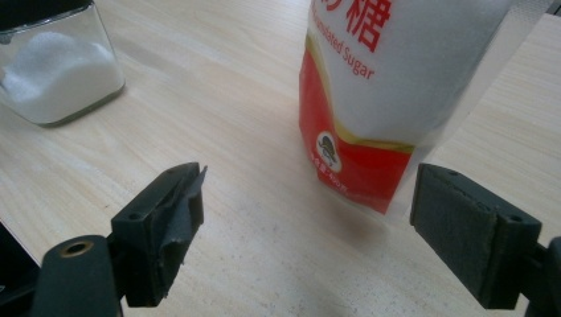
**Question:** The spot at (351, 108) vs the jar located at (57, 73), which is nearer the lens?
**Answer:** The spot at (351, 108).

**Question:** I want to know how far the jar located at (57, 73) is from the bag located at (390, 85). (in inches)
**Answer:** It's about 8 in.

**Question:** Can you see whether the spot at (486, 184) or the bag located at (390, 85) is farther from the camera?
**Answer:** It's the spot at (486, 184).

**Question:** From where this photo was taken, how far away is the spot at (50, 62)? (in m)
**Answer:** Approximately 0.18 m.

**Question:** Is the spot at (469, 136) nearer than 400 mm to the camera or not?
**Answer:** yes

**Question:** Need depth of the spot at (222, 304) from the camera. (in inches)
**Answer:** It's 5 in away.

